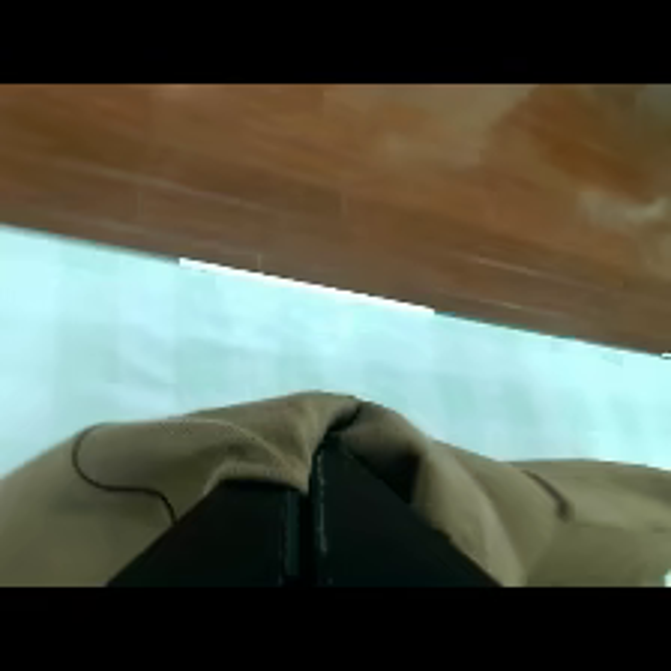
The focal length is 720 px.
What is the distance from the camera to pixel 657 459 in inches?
28.34

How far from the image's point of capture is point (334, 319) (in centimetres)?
56.4

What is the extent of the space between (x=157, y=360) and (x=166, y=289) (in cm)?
5.4

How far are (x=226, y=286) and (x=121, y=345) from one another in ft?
0.32

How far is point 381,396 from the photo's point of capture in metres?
0.56

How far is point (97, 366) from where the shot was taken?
1.468 feet

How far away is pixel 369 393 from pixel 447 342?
0.346ft

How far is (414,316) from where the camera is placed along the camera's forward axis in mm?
613

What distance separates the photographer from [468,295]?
67.8cm

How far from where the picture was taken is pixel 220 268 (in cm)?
52.7

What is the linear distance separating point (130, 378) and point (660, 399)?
575 mm

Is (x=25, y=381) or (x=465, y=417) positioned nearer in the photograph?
(x=25, y=381)

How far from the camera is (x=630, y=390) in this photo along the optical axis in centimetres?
73.9

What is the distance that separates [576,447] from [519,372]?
0.289 feet

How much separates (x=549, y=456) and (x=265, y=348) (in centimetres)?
28.9

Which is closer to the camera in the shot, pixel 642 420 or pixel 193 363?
pixel 193 363

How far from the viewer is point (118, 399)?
446mm

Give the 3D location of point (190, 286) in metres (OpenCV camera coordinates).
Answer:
(-0.086, -0.043, 0.506)

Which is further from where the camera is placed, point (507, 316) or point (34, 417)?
point (507, 316)

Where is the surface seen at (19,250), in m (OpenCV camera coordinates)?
(-0.183, -0.061, 0.448)

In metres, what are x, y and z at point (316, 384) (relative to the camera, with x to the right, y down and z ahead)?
(0.002, 0.028, 0.530)
